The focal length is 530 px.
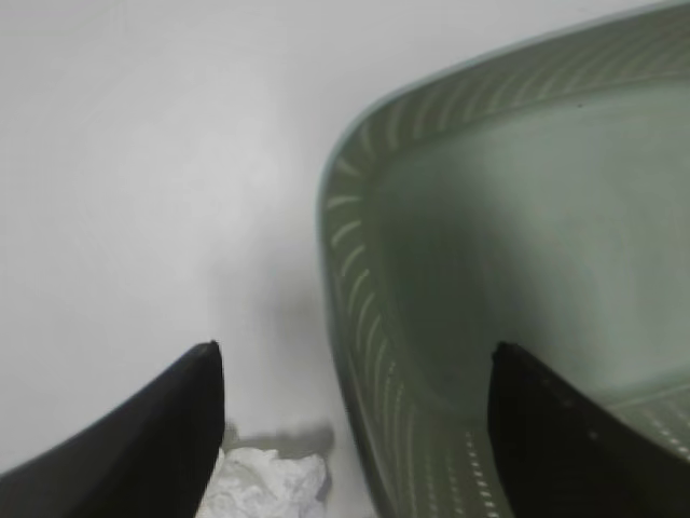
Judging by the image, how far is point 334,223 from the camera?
20.9 centimetres

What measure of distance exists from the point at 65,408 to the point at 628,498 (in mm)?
208

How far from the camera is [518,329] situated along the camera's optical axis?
0.214 metres

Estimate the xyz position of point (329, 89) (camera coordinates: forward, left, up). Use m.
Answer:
(0.200, 0.007, 0.058)

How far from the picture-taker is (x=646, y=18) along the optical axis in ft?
0.679

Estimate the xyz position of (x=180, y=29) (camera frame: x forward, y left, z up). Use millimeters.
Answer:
(195, 62, 78)

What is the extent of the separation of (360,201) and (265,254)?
4.3cm

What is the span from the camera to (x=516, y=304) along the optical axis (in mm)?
214

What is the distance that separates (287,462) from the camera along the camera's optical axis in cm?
20.0

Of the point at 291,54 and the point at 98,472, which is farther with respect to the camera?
the point at 291,54

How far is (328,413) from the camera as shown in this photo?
213 millimetres

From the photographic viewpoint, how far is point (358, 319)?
212mm

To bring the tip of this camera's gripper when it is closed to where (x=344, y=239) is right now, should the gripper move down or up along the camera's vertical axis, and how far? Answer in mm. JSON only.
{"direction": "up", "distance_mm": 34}

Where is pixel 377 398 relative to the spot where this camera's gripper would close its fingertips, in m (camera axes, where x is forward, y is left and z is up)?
(0.091, -0.010, -0.029)

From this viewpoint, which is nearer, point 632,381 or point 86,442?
point 86,442

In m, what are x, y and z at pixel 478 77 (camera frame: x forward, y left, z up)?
(0.207, -0.051, 0.065)

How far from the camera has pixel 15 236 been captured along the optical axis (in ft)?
0.661

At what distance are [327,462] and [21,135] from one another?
0.560 feet

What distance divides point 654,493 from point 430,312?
149 millimetres

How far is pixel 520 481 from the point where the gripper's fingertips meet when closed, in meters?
0.038

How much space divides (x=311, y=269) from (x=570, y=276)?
4.10 inches

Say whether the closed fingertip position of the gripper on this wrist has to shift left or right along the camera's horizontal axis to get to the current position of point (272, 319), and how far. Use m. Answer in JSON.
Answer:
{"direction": "left", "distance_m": 0.032}

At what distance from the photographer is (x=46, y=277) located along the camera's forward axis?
20.4 centimetres

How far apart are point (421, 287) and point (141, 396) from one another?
138 millimetres

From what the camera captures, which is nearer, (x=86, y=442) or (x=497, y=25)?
(x=86, y=442)
